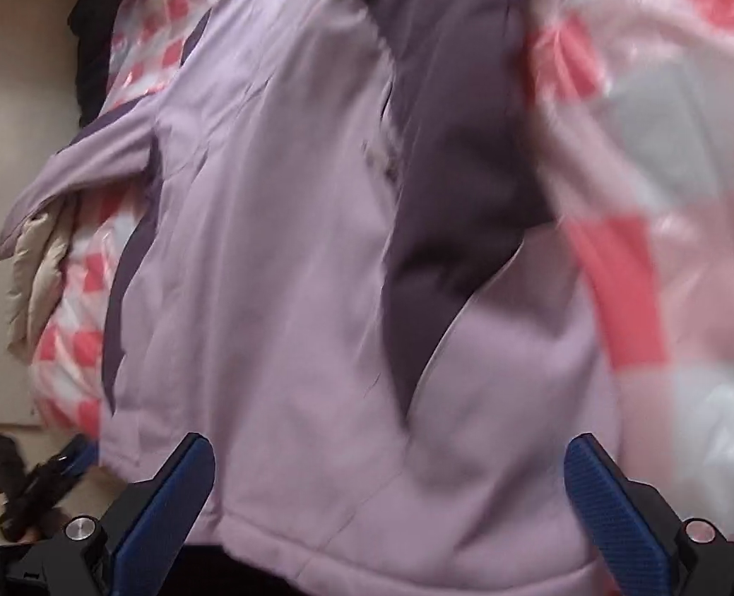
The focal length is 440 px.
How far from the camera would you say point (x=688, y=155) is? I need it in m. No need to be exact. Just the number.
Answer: 0.10
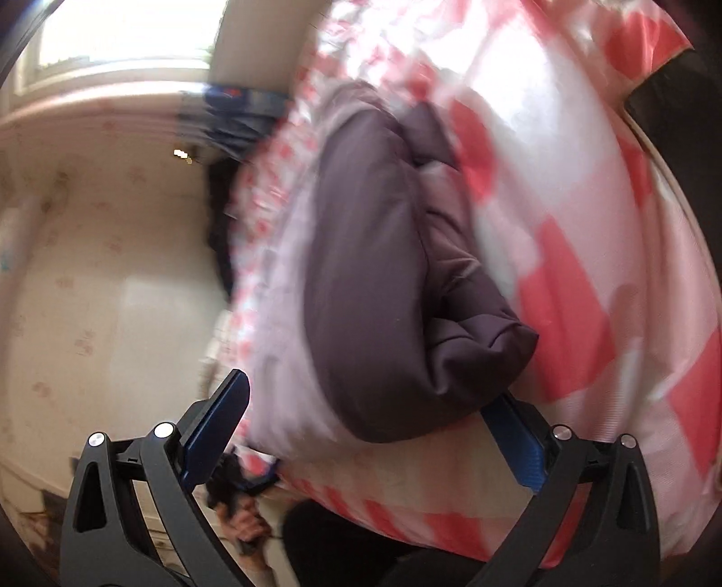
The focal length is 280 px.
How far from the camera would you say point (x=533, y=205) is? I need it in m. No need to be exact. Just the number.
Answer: 0.09
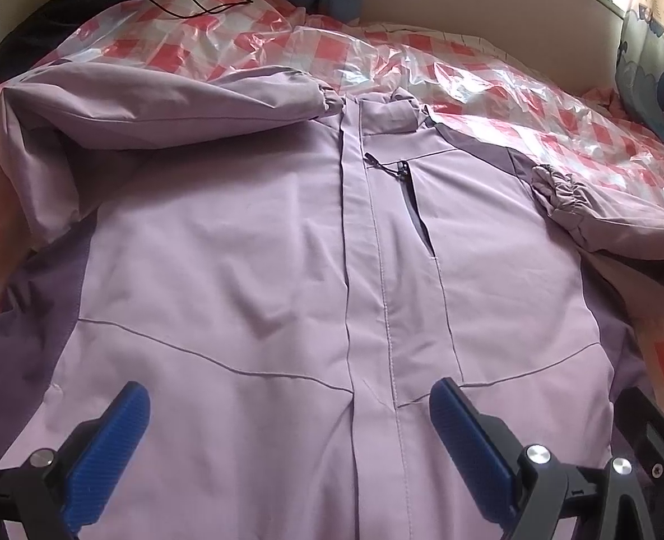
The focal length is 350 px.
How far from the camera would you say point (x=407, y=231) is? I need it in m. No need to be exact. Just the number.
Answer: 0.28
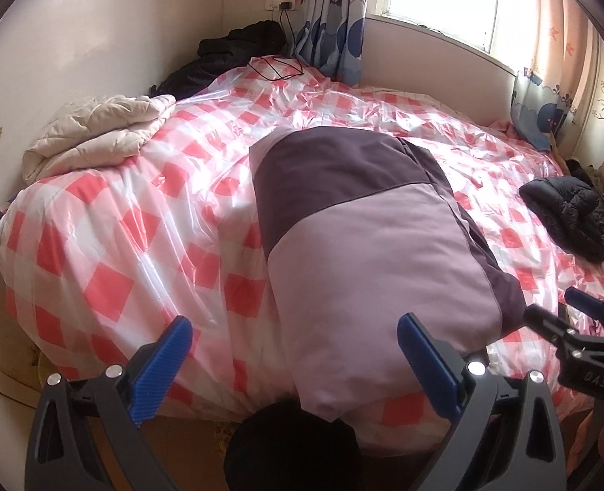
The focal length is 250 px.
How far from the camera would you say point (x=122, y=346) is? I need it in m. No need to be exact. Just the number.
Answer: 0.22
